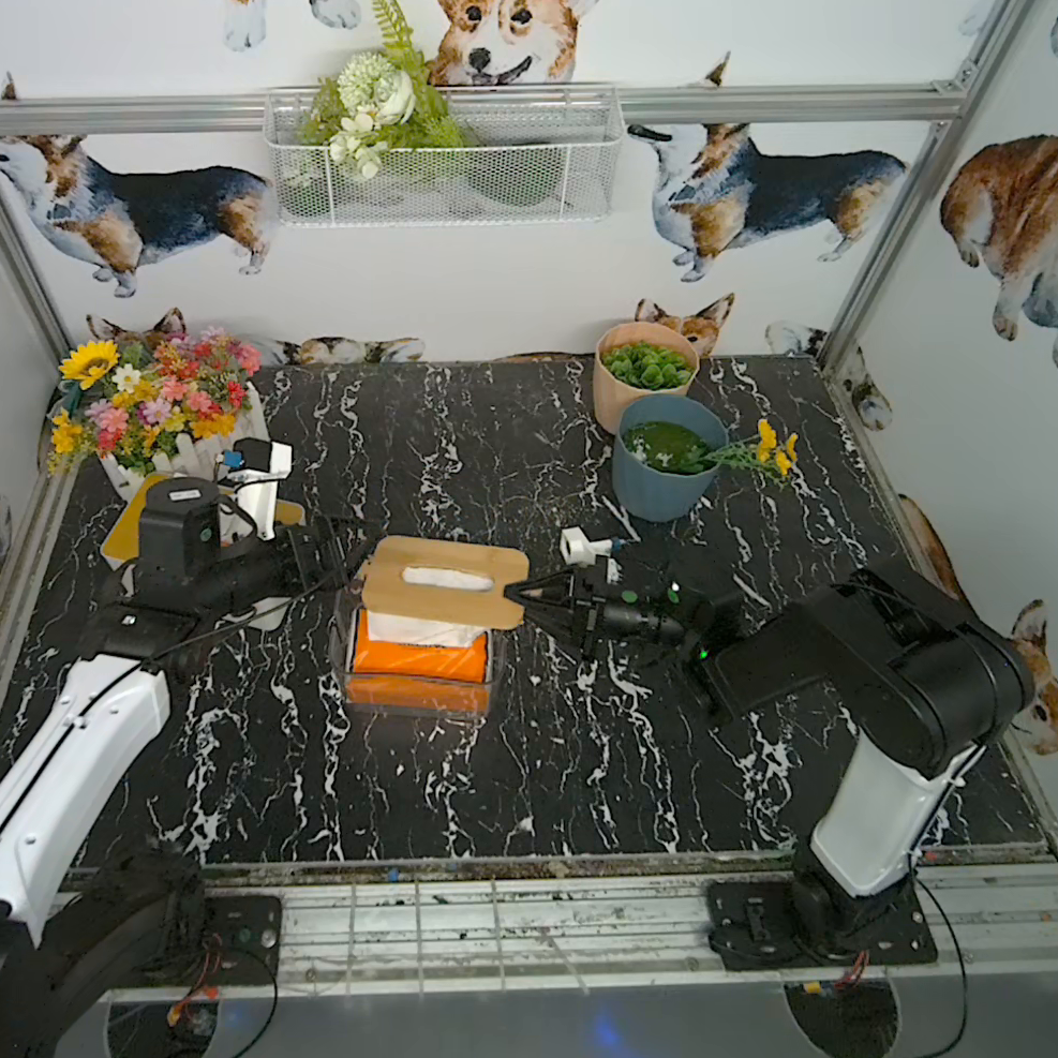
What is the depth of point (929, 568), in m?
1.06
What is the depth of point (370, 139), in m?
0.82
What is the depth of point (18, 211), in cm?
105.5
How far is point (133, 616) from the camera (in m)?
0.60
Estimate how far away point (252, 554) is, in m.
0.69
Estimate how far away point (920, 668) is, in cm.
51.4
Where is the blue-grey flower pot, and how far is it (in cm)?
(661, 464), 103.1 cm
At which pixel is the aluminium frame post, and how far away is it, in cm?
(963, 102), 93.5 cm
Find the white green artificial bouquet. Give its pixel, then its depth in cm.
(376, 102), 80.1 cm
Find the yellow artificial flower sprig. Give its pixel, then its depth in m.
(760, 452), 0.933 m
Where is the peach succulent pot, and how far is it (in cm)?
(630, 360), 106.9 cm
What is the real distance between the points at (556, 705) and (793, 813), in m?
0.26
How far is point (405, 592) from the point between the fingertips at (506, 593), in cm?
10.6
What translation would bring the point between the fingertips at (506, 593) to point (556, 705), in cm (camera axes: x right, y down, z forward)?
6.2, 13.7, 5.6
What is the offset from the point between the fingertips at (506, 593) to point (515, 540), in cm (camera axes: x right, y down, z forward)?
3.1, -2.9, 19.4
